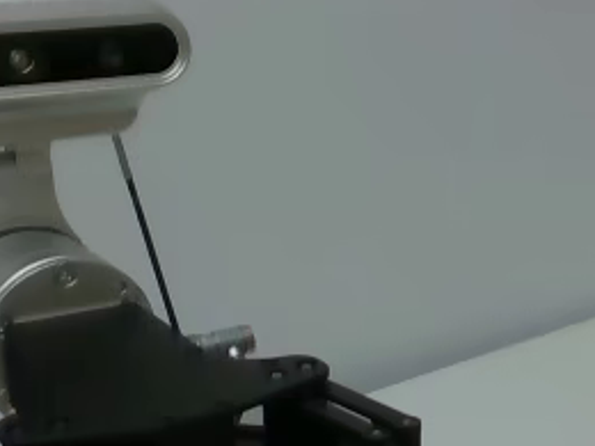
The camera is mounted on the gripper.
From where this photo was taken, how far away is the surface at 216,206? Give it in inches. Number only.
33.0
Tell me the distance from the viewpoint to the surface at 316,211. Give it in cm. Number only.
84.5
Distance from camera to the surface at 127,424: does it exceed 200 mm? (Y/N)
Y
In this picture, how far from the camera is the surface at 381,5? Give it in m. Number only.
0.829
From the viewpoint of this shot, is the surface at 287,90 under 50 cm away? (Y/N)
N
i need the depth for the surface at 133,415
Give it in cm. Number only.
35.0
